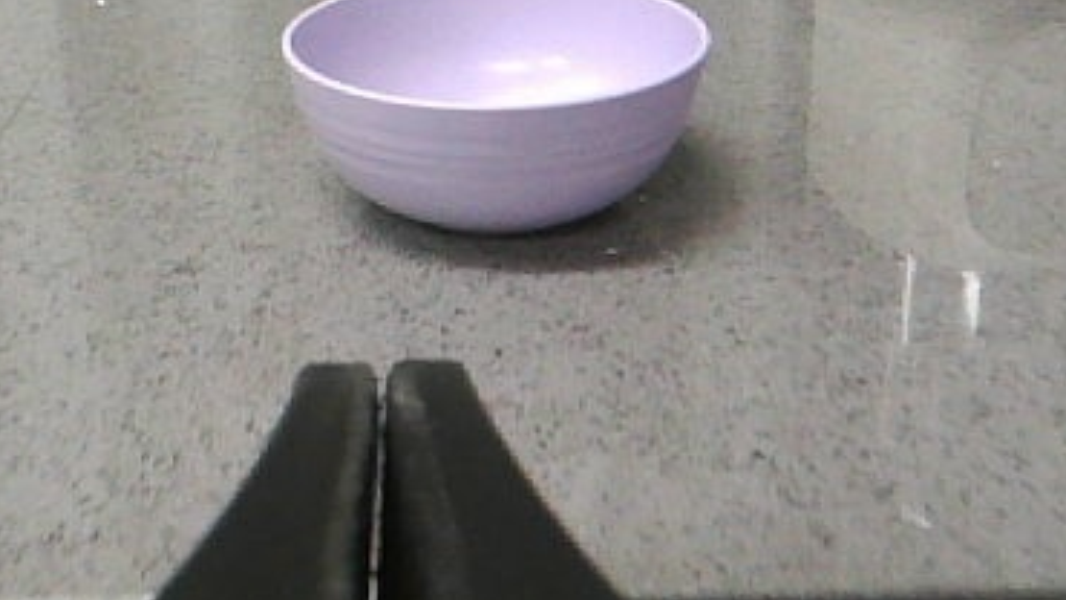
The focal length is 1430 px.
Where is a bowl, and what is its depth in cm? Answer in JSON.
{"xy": [448, 67], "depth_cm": 50.7}
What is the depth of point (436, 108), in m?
0.39
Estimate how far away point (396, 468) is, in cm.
9.9
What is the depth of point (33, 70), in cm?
61.1
